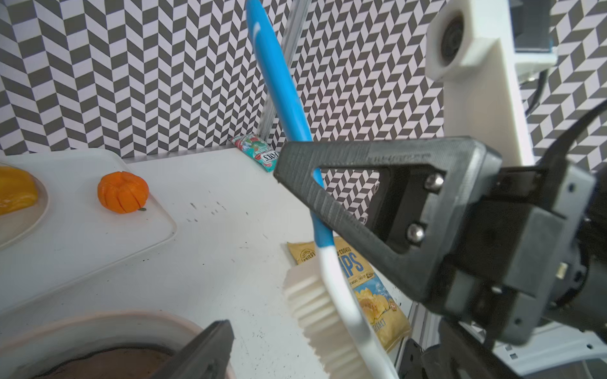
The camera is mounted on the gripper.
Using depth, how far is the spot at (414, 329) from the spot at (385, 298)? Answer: 10.9 centimetres
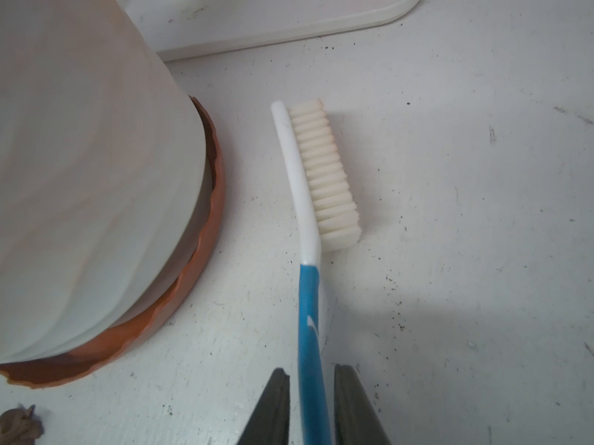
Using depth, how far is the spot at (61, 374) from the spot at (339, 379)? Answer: 15.8 centimetres
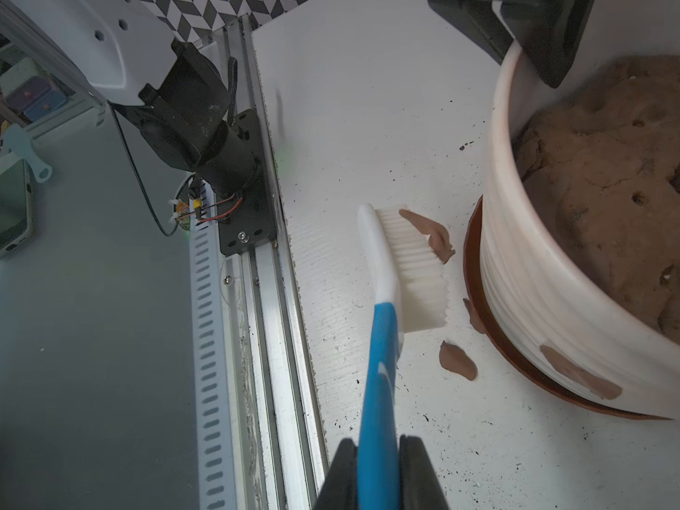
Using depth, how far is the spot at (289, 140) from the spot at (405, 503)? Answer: 38.2 centimetres
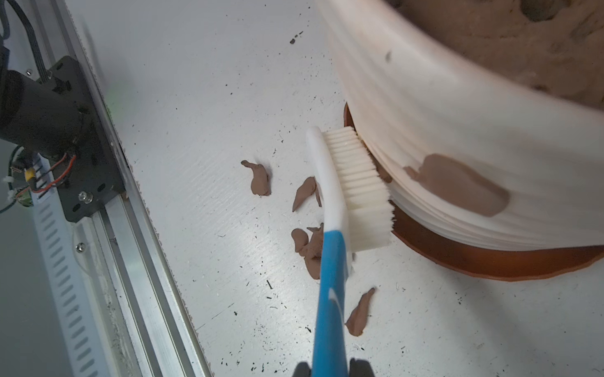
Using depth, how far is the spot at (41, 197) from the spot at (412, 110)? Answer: 40.2 centimetres
